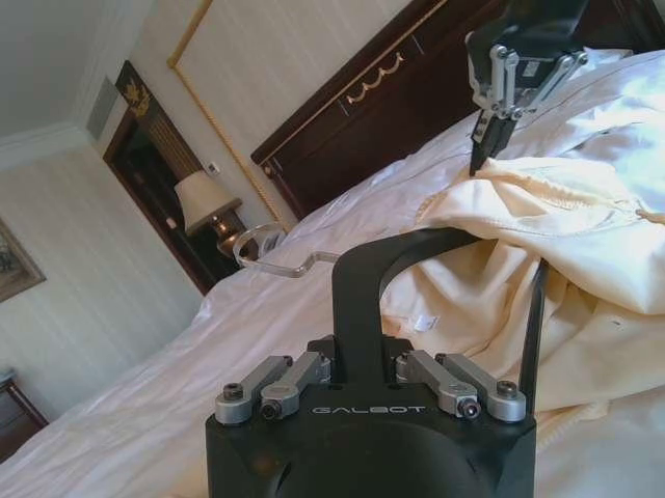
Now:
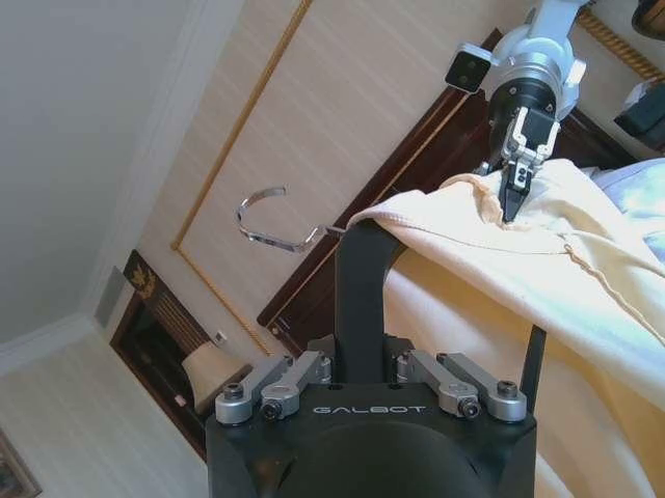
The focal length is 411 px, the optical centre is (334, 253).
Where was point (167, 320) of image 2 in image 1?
[161, 142]
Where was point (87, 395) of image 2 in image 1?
[82, 203]
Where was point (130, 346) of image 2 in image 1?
[123, 162]
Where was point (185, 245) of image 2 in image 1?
[183, 64]
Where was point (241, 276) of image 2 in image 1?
[239, 109]
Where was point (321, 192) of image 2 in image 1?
[335, 28]
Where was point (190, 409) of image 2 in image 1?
[181, 232]
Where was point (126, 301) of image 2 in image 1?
[119, 116]
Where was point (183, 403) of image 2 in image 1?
[174, 225]
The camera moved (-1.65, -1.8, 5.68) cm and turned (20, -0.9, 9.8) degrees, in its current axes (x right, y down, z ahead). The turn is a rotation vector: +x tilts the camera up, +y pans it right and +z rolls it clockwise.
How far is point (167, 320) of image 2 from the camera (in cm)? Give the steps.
In image 1: (161, 142)
Lens distortion: small
Without the rotation = (161, 142) rotated by (-20, 0.9, -9.8) degrees = (168, 317)
Parallax in y = 317 − 320 = -3 px, too small to triangulate
Estimated depth ≈ 312.0 cm
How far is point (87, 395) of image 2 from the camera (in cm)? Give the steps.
In image 1: (82, 203)
Lens distortion: small
Without the rotation = (82, 203) rotated by (-20, 0.9, -9.8) degrees = (89, 393)
Parallax in x = 89 − 87 = 2 px, too small to triangulate
Estimated depth ≈ 335.2 cm
